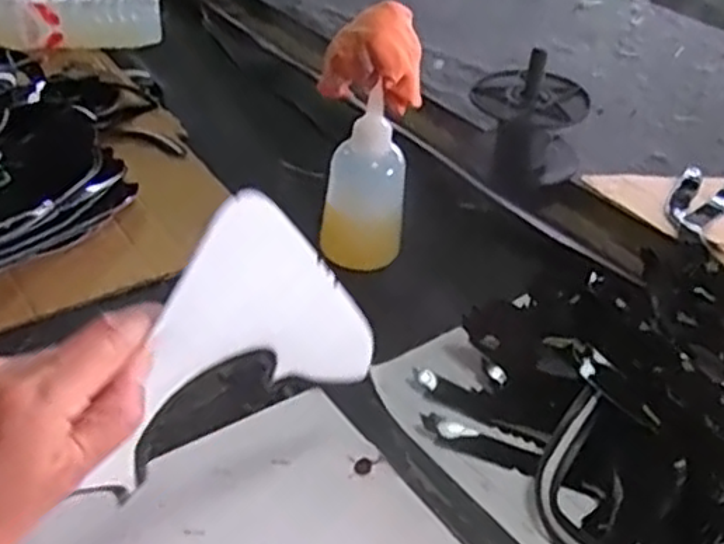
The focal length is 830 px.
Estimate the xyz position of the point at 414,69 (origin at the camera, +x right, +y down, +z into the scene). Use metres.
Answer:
(0.038, -0.145, 0.597)

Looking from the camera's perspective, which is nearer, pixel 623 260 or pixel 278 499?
pixel 278 499

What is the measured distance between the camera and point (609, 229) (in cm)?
66.5

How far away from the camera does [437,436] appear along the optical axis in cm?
53.3

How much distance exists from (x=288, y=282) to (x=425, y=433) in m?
0.187

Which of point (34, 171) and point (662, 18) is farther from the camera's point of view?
point (662, 18)

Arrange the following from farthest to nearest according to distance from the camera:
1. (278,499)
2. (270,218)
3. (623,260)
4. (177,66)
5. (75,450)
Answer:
(177,66) → (623,260) → (278,499) → (270,218) → (75,450)

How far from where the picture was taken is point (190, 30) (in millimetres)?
1067

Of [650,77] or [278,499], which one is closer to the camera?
[278,499]

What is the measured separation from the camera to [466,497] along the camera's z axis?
498 millimetres

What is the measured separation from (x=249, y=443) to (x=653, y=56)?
0.889 m

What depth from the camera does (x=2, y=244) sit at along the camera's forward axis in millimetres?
618

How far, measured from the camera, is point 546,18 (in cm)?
125.2

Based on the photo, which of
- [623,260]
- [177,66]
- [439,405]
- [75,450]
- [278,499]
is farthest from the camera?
[177,66]

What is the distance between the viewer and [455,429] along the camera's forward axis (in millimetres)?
538

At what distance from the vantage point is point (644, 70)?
110.7 cm

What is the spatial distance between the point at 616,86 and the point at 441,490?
710mm

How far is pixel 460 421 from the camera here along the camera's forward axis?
0.547 m

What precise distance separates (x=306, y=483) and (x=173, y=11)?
0.808 metres

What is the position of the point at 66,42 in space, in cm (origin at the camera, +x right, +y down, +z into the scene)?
(-34.9, -27.1, 99.2)

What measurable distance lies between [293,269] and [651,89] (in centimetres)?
80.6

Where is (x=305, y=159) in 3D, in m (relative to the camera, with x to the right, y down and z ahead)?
(-0.060, -0.120, 0.886)

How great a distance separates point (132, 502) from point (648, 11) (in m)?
1.144
